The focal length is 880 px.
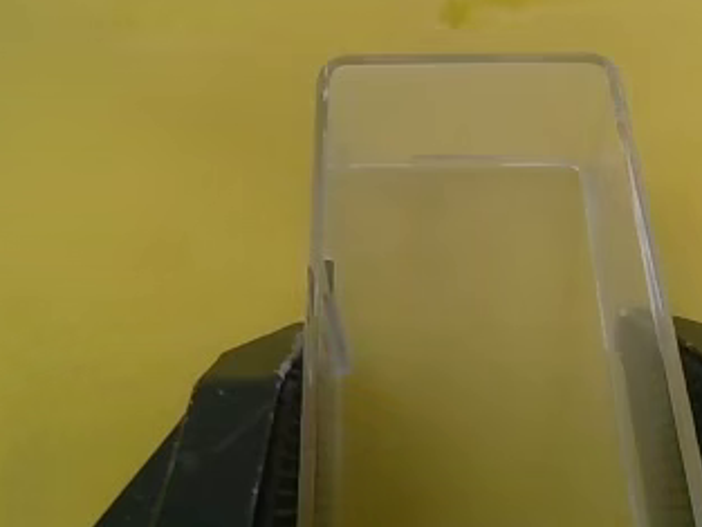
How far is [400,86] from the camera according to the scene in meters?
0.113

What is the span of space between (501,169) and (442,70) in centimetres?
1.8

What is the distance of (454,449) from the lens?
3.76 inches

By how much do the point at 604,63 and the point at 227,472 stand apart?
7.1 cm

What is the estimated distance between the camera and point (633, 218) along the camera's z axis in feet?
0.326

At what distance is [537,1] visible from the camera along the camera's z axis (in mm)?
148

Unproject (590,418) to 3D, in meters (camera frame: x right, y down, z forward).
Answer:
(0.027, 0.017, 0.097)

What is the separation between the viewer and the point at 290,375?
0.267ft

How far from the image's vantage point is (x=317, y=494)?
8.0 centimetres

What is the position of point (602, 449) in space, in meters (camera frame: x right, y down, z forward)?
(0.027, 0.020, 0.094)

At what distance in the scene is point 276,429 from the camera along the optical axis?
73mm

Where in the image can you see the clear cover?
(472, 191)

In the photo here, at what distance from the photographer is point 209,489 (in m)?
0.067

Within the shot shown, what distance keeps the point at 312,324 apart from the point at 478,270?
0.029 metres
